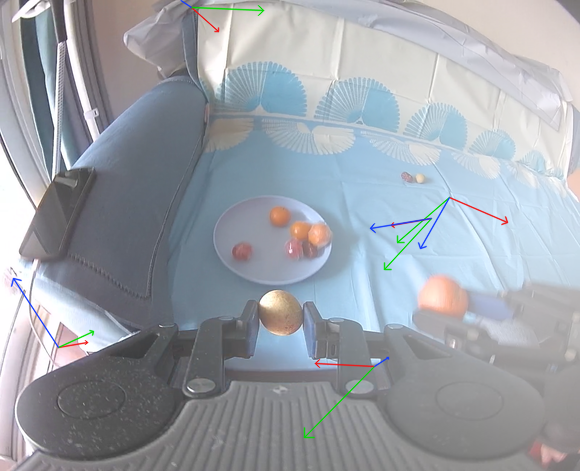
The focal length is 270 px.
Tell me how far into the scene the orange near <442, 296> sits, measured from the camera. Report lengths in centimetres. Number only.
14.7

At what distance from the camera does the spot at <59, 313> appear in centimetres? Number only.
25.9

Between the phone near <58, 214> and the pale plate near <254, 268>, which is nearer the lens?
phone

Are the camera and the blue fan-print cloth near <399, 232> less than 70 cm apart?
yes

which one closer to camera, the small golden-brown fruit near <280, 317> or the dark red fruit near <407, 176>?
small golden-brown fruit

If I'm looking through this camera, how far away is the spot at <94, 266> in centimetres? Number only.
24.9

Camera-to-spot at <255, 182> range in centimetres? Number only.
56.5

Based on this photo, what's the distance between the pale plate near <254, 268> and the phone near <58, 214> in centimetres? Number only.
29.8

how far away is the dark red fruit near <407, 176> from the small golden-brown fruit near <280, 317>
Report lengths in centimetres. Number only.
59.7

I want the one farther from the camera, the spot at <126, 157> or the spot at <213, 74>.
spot at <213, 74>

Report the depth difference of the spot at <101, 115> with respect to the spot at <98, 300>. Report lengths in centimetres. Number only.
53.0

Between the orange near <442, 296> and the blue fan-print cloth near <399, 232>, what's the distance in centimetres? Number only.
37.9

